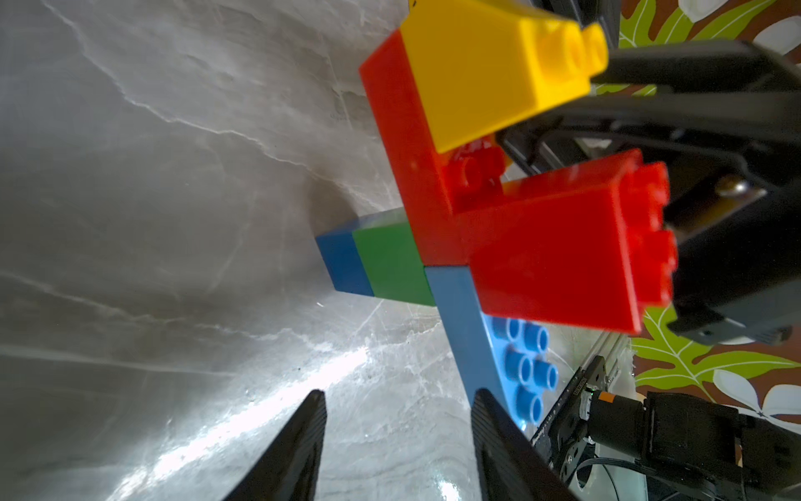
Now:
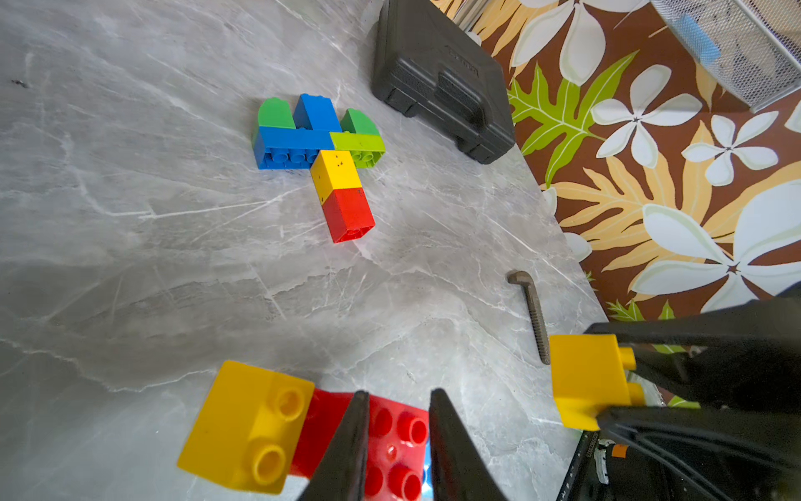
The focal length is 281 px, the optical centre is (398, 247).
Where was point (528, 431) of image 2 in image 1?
hidden
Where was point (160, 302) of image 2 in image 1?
[204, 16]
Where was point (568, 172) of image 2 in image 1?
hidden
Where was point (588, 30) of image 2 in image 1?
out of view
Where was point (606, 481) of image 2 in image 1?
[586, 418]
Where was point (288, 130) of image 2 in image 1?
out of view
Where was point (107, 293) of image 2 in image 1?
out of view
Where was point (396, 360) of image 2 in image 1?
hidden
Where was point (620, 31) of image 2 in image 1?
out of view
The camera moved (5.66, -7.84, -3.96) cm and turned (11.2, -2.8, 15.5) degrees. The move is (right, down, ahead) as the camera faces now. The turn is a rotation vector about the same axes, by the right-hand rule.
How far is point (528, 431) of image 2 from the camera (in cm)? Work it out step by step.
Same point in image 1: hidden, so can't triangulate
Depth by eye ≈ 33.3 cm
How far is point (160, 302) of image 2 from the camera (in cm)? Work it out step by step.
Same point in image 1: (204, 16)
Lens distortion: small, but non-square pixels can throw off triangulation
Depth by eye ≈ 18.4 cm
